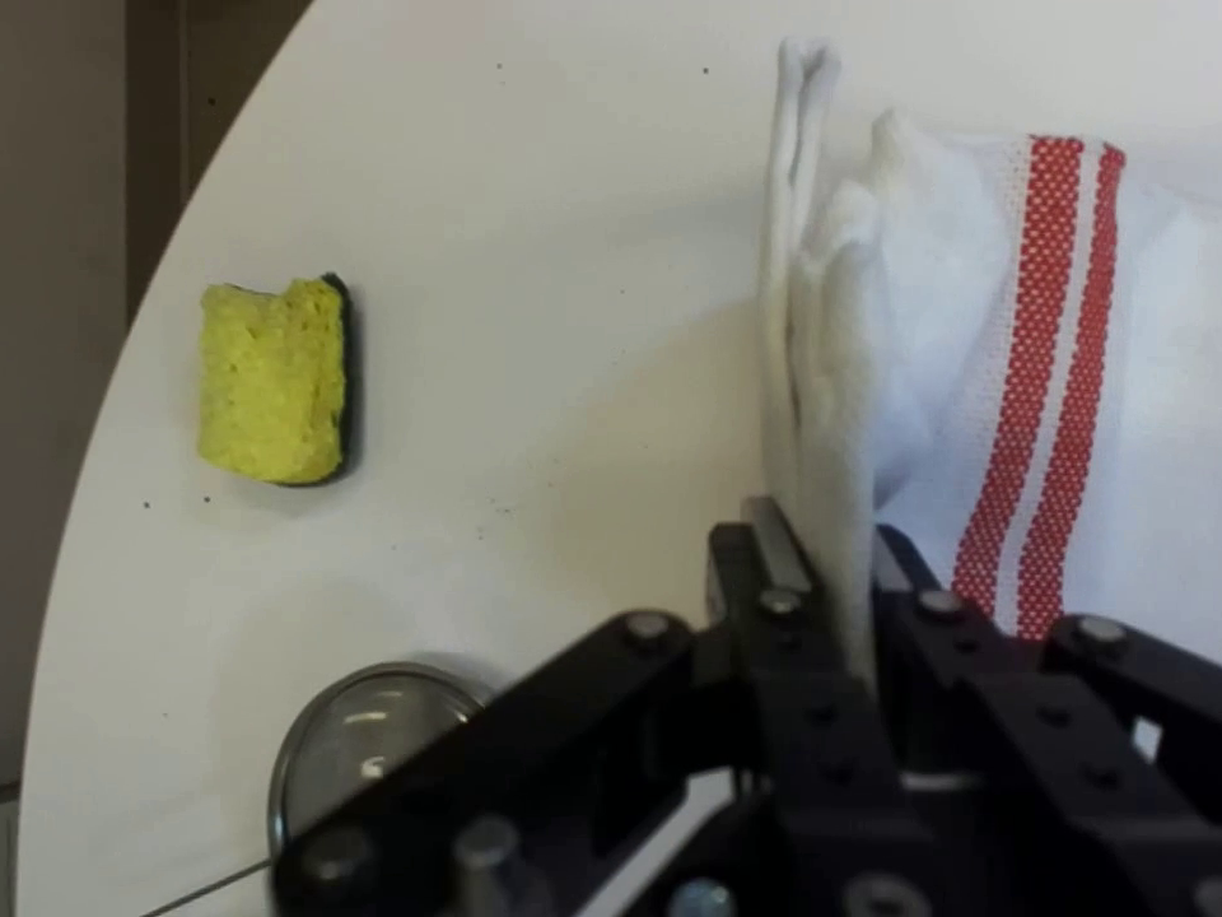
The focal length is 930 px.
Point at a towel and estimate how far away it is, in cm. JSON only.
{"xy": [1105, 377], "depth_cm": 19.4}
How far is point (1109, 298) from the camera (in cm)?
19.4
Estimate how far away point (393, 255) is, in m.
0.319
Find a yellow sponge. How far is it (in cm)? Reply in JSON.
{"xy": [274, 412], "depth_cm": 31.3}
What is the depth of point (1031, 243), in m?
0.187
